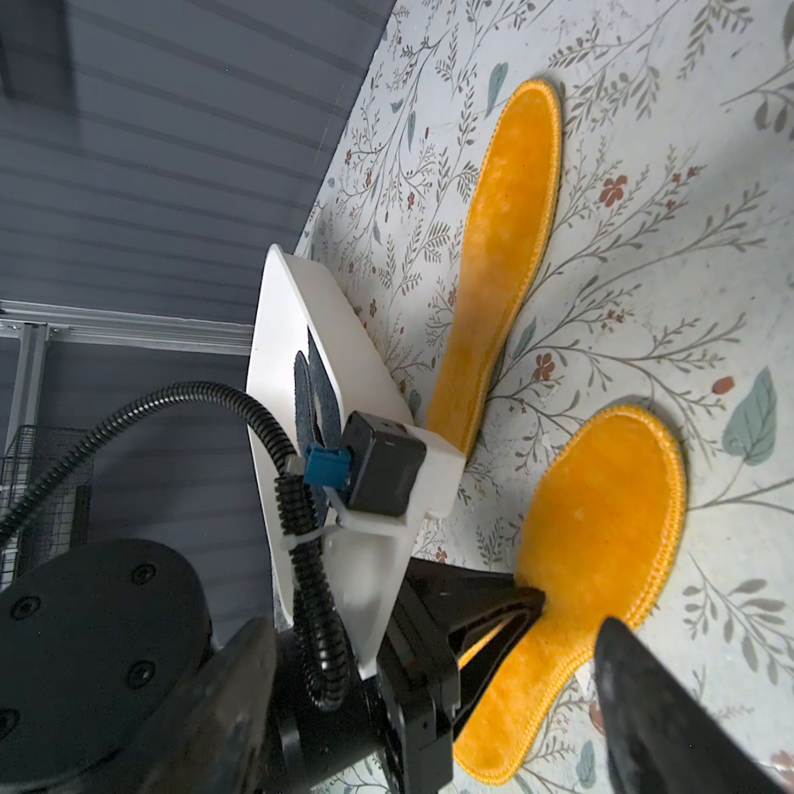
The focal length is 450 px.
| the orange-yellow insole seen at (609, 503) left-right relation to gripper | right |
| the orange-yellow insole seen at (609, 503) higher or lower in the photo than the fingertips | higher |
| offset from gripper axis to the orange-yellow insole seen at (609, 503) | right 7.9 centimetres, then down 4.9 centimetres |
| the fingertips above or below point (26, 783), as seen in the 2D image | above |
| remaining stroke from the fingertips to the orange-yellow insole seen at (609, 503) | 10.2 centimetres |
